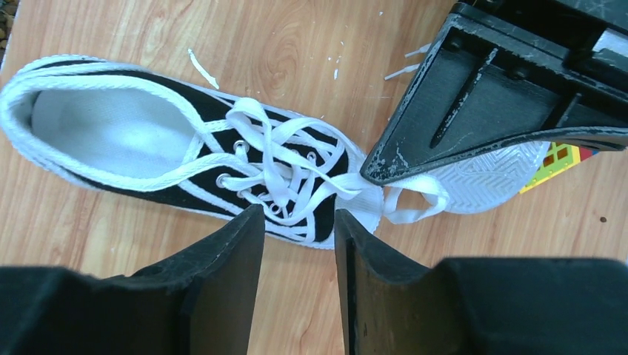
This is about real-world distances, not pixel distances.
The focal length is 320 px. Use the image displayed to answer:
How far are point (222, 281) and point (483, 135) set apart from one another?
127 mm

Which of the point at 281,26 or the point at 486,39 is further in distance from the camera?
the point at 281,26

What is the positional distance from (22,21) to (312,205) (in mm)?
211

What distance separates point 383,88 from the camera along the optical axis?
28.5cm

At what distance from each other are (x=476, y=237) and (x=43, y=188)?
1.256 feet

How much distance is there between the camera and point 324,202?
0.229 m

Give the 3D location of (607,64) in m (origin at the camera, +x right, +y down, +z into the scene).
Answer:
(0.106, -0.040, 0.113)

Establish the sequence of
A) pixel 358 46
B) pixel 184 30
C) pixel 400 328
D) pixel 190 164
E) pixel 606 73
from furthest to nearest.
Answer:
pixel 358 46, pixel 184 30, pixel 190 164, pixel 606 73, pixel 400 328

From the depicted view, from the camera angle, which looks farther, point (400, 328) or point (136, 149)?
point (136, 149)

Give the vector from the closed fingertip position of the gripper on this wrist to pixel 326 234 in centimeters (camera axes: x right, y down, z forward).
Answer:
(1.8, 2.5, 8.4)

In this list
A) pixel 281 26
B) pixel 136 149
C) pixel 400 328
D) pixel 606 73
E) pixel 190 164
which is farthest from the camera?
pixel 281 26

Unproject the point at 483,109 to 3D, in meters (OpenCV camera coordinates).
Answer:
(0.077, -0.030, 0.142)

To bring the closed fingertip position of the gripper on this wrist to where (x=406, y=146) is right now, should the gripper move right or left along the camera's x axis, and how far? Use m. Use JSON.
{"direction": "right", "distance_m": 0.052}

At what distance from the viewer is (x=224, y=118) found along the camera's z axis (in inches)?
6.84

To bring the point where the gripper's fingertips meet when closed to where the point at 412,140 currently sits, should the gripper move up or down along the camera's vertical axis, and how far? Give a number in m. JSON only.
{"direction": "up", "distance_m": 0.035}

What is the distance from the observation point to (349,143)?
0.236m

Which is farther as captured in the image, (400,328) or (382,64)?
(382,64)

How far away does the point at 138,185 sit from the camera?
155 millimetres

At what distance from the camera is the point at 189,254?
0.301ft

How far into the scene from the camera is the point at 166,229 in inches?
9.19

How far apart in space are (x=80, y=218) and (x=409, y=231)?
272 mm

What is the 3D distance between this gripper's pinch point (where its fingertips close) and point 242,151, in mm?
52

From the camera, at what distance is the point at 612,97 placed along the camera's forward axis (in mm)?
121

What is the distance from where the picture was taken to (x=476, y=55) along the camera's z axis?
139 mm

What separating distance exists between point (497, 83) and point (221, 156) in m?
0.135

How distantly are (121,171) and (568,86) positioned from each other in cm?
22.3

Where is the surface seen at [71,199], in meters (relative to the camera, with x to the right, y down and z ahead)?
(-0.161, 0.016, 0.211)
